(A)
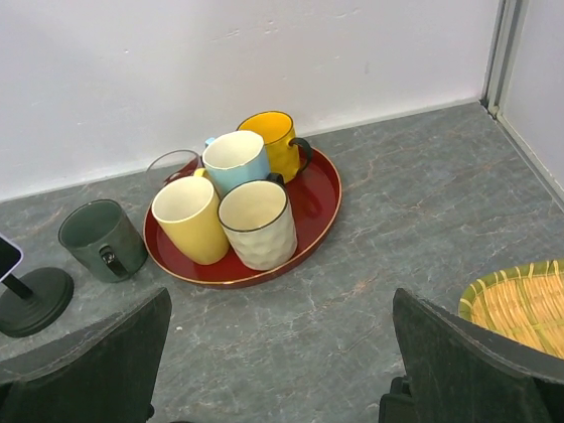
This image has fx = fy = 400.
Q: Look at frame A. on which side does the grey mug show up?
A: left
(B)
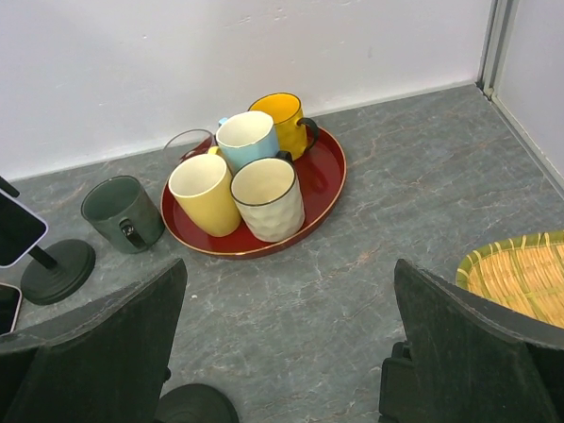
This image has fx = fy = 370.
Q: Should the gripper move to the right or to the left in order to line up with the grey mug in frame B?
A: left
